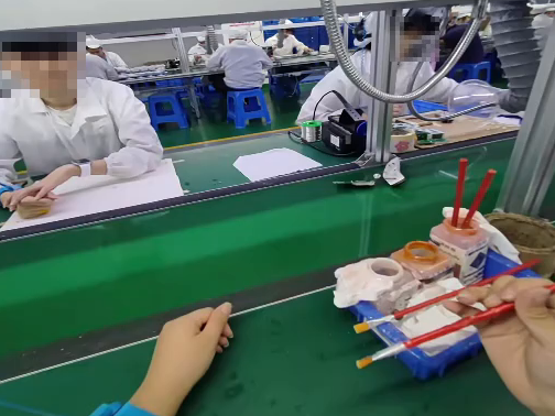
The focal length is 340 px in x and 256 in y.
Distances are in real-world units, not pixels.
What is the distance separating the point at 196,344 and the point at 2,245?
501 millimetres

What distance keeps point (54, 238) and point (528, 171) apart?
2.729 feet

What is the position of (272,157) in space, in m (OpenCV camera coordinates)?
(-0.015, -0.193, 0.959)

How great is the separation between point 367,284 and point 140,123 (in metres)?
0.81

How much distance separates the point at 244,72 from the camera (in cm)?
350.6

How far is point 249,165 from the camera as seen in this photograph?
2.979 feet

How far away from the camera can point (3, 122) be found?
82.6 cm

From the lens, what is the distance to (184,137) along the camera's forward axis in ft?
15.09

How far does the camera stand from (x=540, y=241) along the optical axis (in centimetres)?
54.0

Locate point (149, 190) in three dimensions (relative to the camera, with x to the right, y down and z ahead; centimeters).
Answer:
(-30.9, -5.5, 80.7)

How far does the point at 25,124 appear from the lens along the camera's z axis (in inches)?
33.40

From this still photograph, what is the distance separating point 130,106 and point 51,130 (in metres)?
0.23

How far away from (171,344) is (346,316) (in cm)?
21.1

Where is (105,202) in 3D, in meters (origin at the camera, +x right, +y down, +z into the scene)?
(-0.396, -0.017, 0.770)

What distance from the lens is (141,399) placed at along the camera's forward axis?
341 mm

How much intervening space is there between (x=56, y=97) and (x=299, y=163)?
702 millimetres

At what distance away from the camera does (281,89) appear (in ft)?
18.15

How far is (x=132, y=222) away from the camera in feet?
2.35
